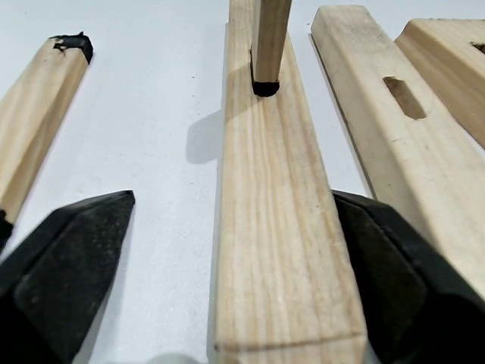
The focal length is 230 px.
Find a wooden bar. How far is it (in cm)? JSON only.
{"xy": [425, 170], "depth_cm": 8.6}
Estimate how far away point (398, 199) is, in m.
0.089
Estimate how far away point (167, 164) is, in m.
0.110
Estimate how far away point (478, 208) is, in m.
0.078
